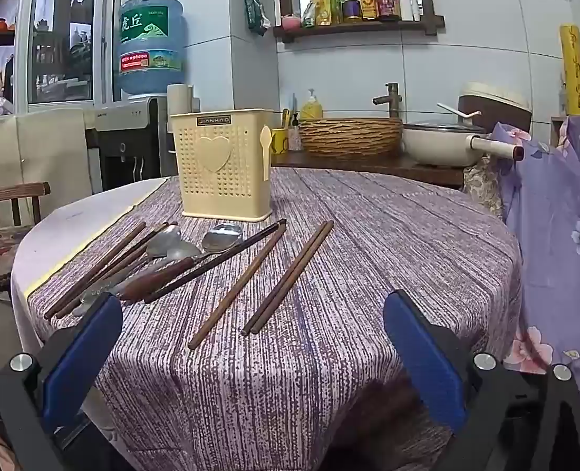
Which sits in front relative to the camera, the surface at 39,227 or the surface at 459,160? The surface at 39,227 is nearer the lens.
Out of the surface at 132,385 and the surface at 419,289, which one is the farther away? The surface at 419,289 is farther.
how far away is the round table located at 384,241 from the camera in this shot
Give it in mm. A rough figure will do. Close to 377 mm.
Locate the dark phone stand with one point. I can't tell, because I don't see any dark phone stand.
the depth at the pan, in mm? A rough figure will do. Around 835 mm.
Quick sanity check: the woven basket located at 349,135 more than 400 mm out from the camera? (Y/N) Y.
